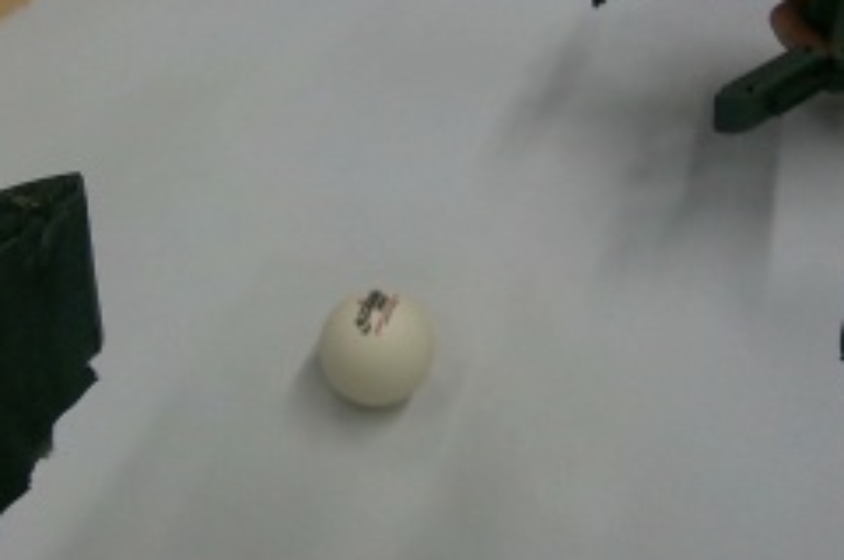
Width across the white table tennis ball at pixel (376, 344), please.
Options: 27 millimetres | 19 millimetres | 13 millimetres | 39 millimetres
39 millimetres
